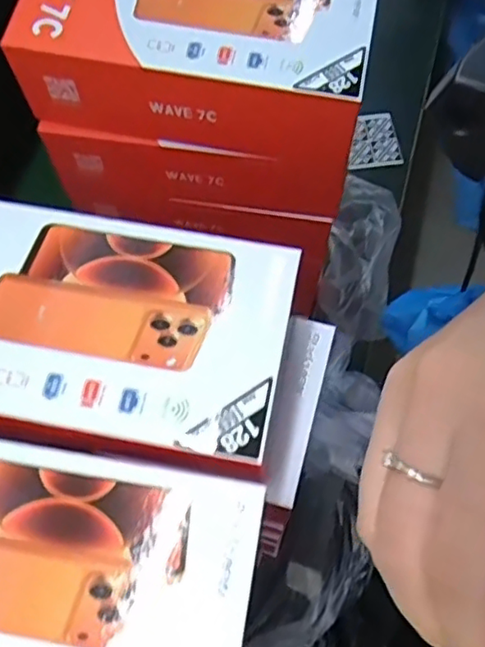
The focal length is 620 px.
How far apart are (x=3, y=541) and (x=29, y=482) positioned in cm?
2.1

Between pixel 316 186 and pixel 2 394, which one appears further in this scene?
pixel 316 186

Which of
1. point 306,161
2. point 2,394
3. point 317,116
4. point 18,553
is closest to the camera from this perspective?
point 18,553

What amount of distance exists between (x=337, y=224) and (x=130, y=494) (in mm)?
585

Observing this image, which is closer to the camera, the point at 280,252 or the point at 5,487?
the point at 5,487

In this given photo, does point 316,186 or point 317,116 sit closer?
point 317,116

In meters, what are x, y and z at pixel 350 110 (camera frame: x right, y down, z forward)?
(0.053, -0.106, 0.307)

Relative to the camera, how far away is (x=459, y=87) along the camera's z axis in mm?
184

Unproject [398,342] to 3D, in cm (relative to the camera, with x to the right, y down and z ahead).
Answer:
(17.3, 2.1, 68.7)

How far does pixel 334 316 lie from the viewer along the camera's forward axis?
68.3 cm

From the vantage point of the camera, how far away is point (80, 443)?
235 millimetres

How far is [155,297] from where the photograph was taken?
255mm

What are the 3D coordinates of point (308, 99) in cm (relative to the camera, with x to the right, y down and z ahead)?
(3.3, -11.0, 30.4)

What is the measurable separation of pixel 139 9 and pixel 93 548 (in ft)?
0.866

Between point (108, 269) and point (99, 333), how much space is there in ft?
0.094

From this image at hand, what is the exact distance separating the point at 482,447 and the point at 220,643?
11.9 centimetres

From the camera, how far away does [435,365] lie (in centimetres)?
15.6

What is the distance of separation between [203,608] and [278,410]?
10.7 centimetres

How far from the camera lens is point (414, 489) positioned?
6.02 inches

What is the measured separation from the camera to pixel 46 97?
1.128ft

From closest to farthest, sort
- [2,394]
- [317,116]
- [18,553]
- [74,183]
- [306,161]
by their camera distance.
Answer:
[18,553], [2,394], [317,116], [306,161], [74,183]

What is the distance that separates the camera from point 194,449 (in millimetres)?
232

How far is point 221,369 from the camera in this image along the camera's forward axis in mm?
244
